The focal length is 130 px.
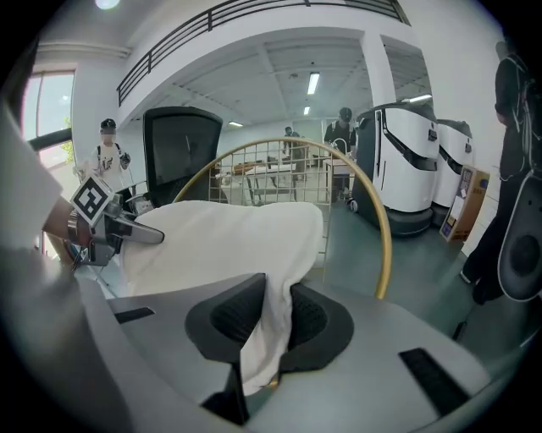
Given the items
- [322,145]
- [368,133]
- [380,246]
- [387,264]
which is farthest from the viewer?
[368,133]

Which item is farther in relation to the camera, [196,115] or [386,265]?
[196,115]

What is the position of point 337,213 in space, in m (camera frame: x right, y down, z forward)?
(0.727, -0.014, 1.341)

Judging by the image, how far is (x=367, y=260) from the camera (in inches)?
25.62

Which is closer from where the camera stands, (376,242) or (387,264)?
(387,264)

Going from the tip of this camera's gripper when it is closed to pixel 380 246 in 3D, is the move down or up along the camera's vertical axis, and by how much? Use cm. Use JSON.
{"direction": "down", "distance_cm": 17.1}

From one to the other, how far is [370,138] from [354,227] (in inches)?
31.37

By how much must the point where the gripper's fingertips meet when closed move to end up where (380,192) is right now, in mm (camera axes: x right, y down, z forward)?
(894, -237, 752)

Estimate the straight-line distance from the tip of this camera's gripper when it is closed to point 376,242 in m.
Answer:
1.029

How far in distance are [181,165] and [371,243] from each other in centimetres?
127.1

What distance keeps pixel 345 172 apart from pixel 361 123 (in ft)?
2.704

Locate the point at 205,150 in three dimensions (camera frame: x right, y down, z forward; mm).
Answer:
(-375, -359, 628)

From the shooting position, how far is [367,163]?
95.5cm

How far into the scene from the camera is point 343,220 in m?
1.170

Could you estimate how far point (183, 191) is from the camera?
37.4 centimetres

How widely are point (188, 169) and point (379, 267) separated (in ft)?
3.906

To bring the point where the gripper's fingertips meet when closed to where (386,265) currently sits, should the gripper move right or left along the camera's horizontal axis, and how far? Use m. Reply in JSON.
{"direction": "right", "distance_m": 0.152}

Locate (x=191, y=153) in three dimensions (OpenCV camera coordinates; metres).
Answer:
(-0.409, -0.313, 0.554)

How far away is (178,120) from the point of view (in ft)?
1.284

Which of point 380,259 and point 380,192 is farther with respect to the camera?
point 380,192

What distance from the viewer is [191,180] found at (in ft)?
1.255

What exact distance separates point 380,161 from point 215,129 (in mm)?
1205

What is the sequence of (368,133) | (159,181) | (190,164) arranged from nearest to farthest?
(159,181), (190,164), (368,133)

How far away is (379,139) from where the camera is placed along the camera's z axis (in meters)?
0.754

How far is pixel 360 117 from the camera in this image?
34.59 inches

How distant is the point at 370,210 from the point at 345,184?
0.975 m

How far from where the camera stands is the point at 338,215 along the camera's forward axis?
1299 mm
